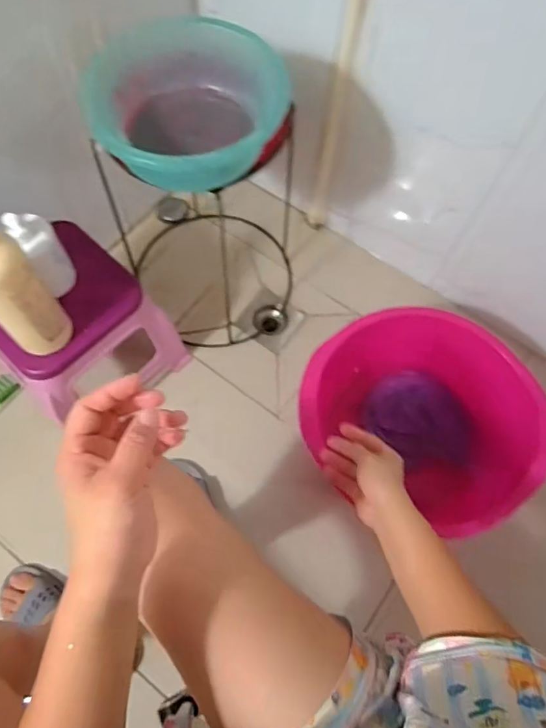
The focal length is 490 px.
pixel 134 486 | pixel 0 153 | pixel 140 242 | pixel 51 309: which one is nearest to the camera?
pixel 134 486

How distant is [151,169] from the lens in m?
0.59

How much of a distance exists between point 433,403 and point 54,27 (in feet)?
2.93

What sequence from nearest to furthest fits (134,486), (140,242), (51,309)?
(134,486) < (51,309) < (140,242)

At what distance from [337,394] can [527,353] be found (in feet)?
1.78

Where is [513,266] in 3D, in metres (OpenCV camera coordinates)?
(0.551, -0.223, 1.154)

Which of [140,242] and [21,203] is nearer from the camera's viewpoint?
[21,203]

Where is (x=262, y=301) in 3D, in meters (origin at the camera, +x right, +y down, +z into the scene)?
(-0.026, -0.144, 1.151)

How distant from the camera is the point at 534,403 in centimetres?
84.6

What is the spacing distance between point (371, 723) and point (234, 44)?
30.94 inches

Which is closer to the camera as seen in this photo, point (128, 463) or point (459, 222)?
point (128, 463)

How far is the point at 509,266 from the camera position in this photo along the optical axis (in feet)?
3.80

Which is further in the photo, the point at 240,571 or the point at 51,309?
the point at 51,309

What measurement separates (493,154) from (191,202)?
2.203 ft

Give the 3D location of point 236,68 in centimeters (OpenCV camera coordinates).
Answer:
(-5.2, -40.5, 68.0)

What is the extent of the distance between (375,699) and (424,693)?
0.145 feet

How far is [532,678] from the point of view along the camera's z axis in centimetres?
38.5

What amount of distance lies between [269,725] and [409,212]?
94.9 cm

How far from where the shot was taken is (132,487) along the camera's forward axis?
1.015 ft

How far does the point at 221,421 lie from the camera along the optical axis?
40.33 inches

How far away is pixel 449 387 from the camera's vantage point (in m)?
0.95

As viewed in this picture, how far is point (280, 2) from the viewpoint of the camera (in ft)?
3.06

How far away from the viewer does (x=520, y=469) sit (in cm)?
84.6
